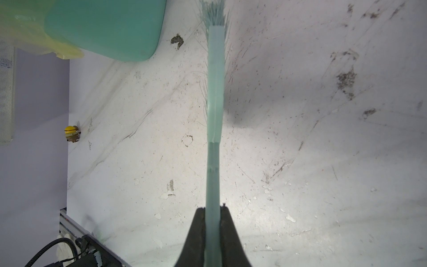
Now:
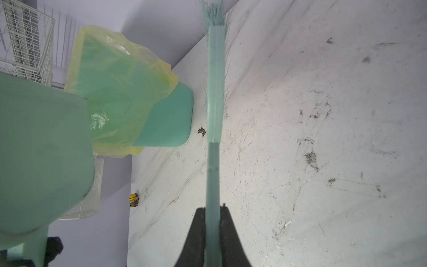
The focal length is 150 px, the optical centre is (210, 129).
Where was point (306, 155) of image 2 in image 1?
[340, 76]
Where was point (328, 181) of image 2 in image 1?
[364, 112]
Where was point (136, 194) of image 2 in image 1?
[76, 127]
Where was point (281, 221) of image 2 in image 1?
[279, 162]
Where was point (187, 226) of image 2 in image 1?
[146, 166]
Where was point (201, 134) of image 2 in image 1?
[176, 45]
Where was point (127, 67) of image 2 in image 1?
out of view
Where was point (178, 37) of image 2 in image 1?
out of view
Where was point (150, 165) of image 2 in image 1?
[95, 90]
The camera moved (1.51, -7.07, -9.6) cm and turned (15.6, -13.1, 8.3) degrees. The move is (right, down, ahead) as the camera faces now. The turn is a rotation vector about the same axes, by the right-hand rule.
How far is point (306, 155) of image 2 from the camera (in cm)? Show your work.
In image 1: (340, 76)
Lens distortion: small
Corrected for the turn = (340, 76) rotated by (-15.6, 13.1, -8.3) degrees = (391, 88)
Parallax in x = 391 - 306 = 85 px
Pixels from centre = 391 - 210 = 181 px
Depth = (focal length * move right - pixels from centre * move ahead) / parallax = (150 * 1.51 - 181 * (-9.6)) / 85 = (226.5 - (-1737.6)) / 85 = 1964.1 / 85 = 23.1 cm
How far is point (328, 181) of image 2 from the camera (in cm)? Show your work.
In image 1: (364, 112)
Lens distortion: small
Corrected for the turn = (364, 112) rotated by (-15.6, 13.1, -8.3) degrees = (451, 122)
Parallax in x = 451 - 328 = 123 px
Pixels from centre = 451 - 210 = 241 px
Depth = (focal length * move right - pixels from centre * move ahead) / parallax = (150 * 1.51 - 241 * (-9.6)) / 123 = (226.5 - (-2313.6)) / 123 = 2540.1 / 123 = 20.7 cm
